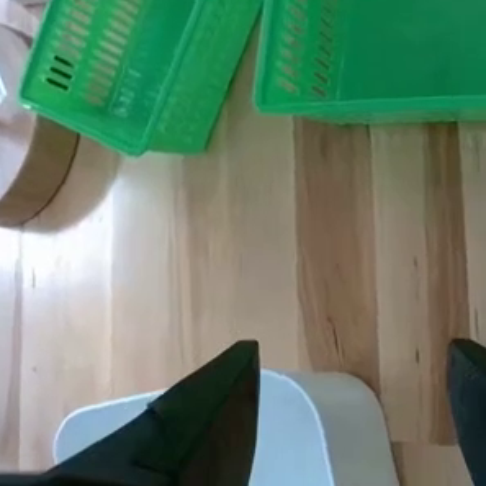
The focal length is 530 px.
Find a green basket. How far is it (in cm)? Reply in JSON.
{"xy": [141, 38], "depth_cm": 34.7}
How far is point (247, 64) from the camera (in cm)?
31.1
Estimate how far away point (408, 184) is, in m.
0.264
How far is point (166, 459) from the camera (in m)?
0.060
